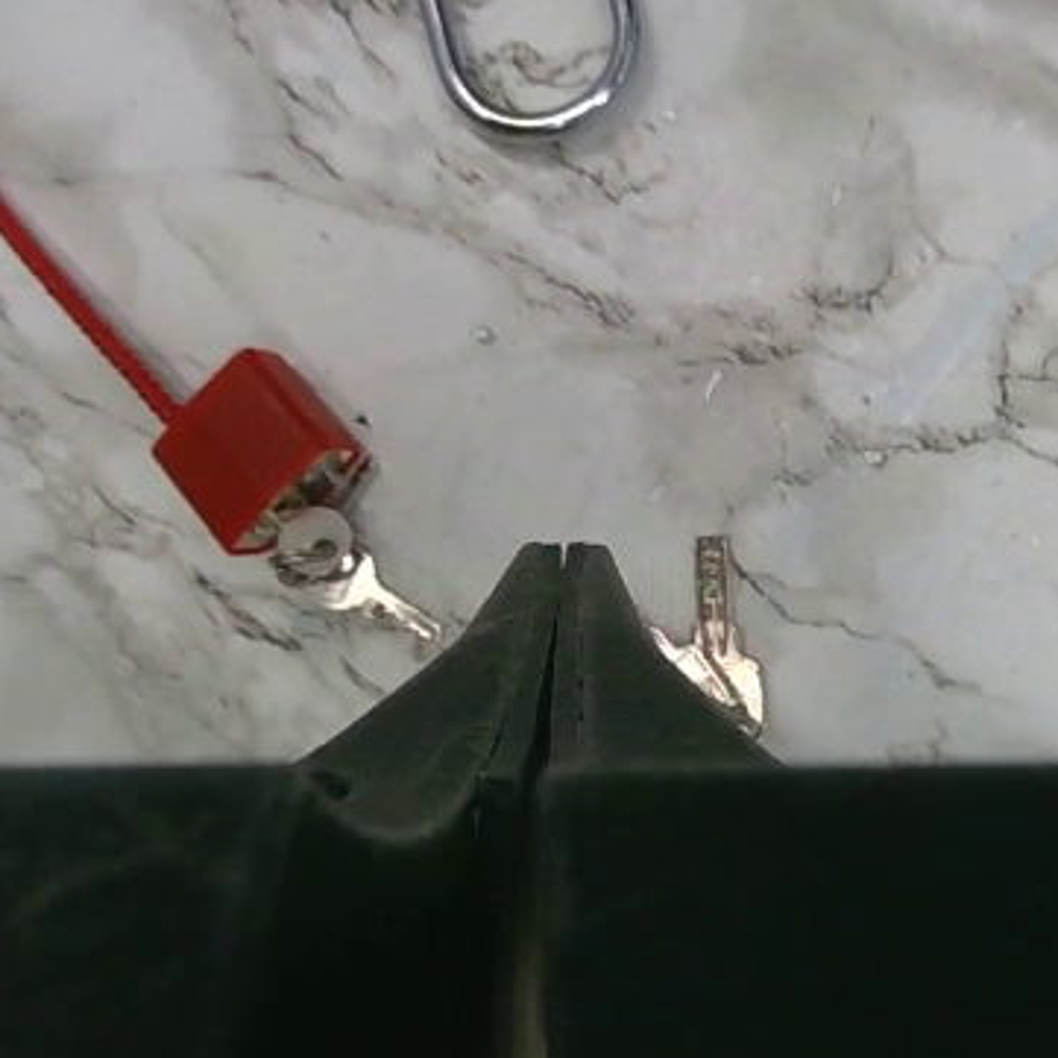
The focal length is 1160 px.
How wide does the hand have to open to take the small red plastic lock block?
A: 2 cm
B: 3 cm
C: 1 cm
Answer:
B
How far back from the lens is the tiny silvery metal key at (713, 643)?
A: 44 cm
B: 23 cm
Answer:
B
